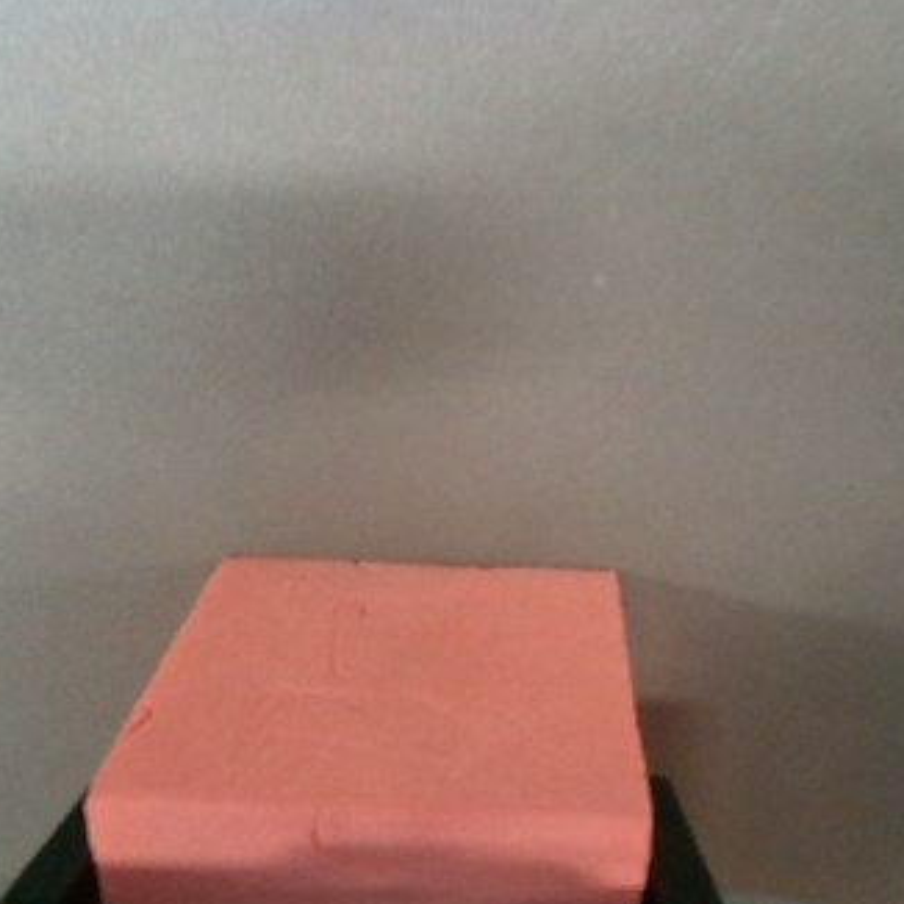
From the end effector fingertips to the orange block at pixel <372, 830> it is 0.05 m.
